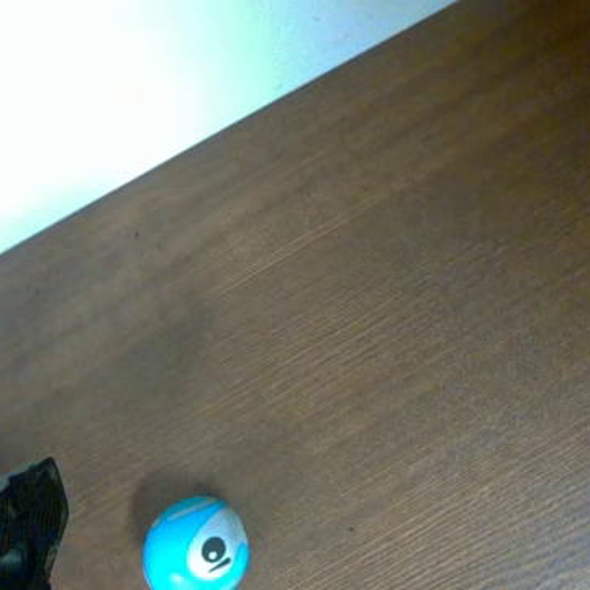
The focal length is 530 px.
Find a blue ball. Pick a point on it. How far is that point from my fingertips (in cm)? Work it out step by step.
Where the fingertips would meet: at (318, 488), depth ~ 9.5 cm
Blue ball: at (195, 551), depth ~ 28.1 cm
Ahead = object depth - fingertip depth = 28.1 - 9.5 = 18.6 cm
Right of the fingertips ~ -6.5 cm
Down from the fingertips ~ 10.2 cm
Distance = sqrt(ahead**2 + right**2 + down**2) = sqrt(18.6**2 + (-6.5)**2 + 10.2**2) = 22.2 cm
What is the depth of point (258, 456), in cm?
35.2
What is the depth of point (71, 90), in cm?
38.1
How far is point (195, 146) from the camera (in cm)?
47.3
